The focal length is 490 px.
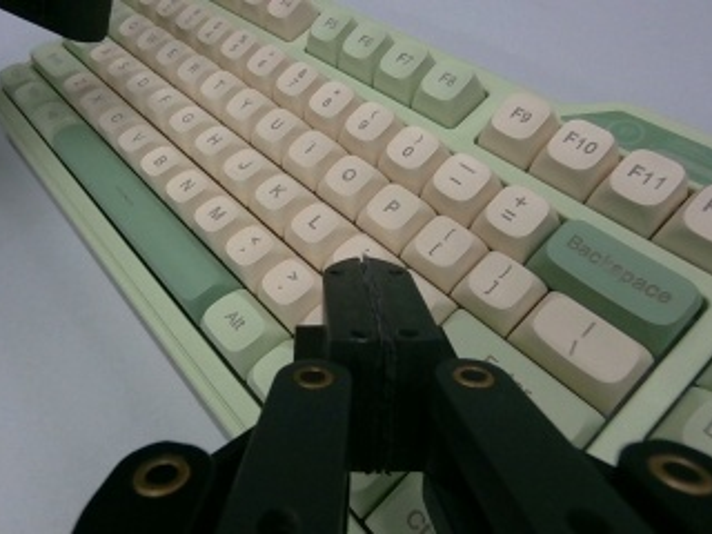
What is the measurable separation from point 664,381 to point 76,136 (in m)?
0.21

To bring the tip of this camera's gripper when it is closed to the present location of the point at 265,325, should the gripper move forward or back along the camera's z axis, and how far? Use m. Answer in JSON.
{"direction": "forward", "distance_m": 0.020}

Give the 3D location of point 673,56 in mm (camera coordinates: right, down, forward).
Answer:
(128, -85, 205)

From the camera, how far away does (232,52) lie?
19.3 centimetres

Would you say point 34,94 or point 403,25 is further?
point 403,25

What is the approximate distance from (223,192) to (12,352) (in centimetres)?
10.2

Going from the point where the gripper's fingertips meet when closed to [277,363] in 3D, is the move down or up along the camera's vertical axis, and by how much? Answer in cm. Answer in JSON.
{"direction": "down", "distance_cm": 1.9}

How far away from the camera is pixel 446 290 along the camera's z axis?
0.13 meters

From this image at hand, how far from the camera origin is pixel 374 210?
0.15m

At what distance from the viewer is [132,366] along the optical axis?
0.16 m

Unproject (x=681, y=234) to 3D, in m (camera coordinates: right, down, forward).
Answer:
(0.080, -0.008, 0.124)

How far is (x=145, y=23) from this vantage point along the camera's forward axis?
22.2 cm

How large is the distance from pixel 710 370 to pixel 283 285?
0.10 metres

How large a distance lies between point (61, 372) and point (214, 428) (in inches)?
2.54

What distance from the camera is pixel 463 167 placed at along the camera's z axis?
144 millimetres

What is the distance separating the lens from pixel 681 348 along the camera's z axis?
11.8 centimetres

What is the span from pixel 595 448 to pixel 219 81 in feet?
0.57

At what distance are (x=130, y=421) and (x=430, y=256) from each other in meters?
0.11

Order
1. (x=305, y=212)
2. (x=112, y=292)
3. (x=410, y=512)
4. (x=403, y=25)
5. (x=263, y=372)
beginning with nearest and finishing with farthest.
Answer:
(x=410, y=512) → (x=263, y=372) → (x=305, y=212) → (x=112, y=292) → (x=403, y=25)

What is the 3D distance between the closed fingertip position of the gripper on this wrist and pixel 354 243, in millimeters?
31

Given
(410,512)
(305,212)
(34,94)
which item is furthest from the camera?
(34,94)

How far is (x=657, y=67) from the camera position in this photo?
0.665 ft

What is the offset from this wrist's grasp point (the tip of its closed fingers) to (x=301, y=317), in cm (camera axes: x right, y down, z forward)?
(-1.5, 0.7, 1.9)

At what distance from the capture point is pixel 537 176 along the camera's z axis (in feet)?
0.48

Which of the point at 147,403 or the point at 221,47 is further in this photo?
the point at 221,47

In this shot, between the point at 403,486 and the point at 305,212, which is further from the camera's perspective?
the point at 305,212

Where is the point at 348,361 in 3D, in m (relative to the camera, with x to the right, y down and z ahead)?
(-0.001, 0.014, 0.070)
